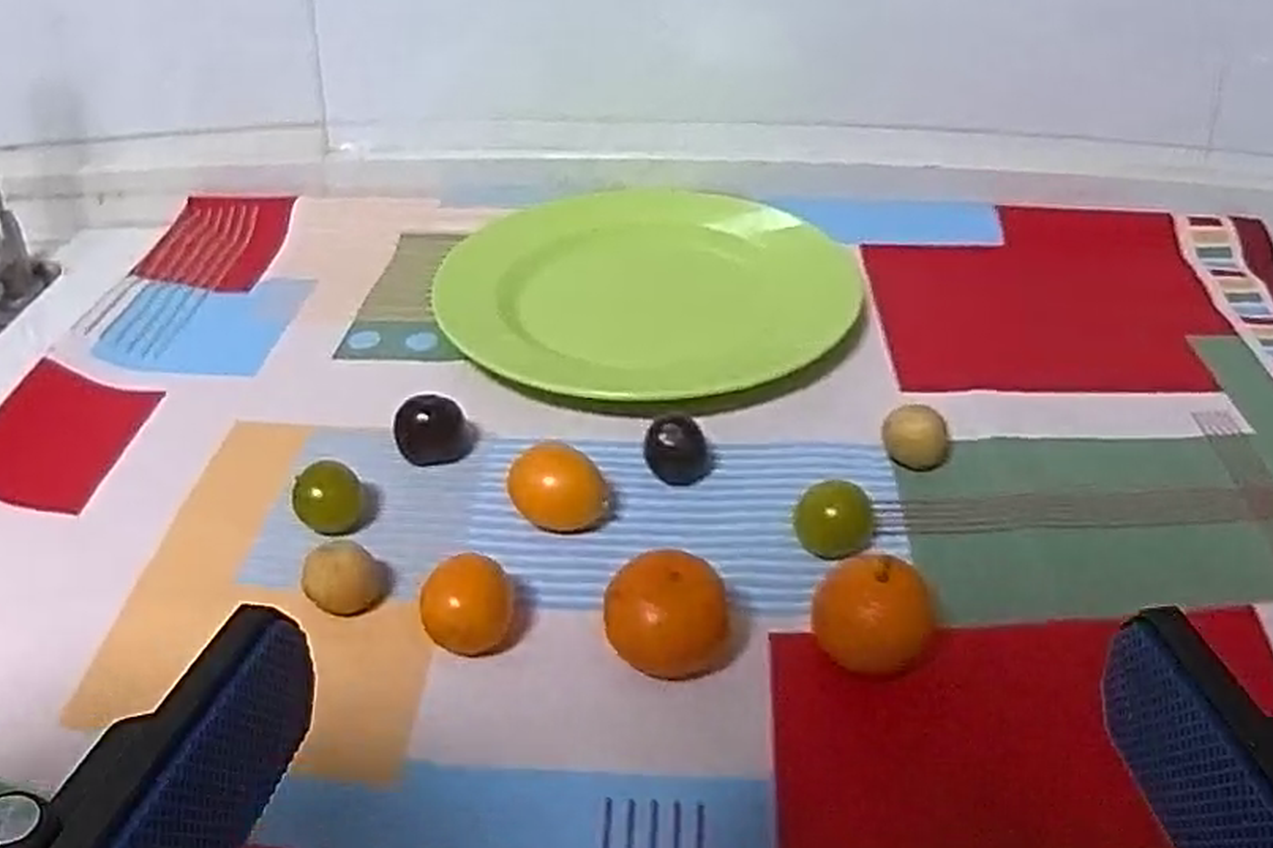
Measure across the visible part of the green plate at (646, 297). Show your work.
Real span ≈ 21.6 cm
Edge pixels: (430, 300), (866, 300)
Apparent span = 866 - 430 = 436 px
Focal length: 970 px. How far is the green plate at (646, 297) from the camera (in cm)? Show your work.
Distance from the camera = focal length · real span / apparent span = 970 · 21.6 / 436 = 48.1 cm
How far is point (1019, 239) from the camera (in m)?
0.569
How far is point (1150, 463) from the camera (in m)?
0.396
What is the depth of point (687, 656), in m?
0.285
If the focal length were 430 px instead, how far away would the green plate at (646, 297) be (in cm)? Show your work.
Distance from the camera = focal length · real span / apparent span = 430 · 21.6 / 436 = 21.3 cm
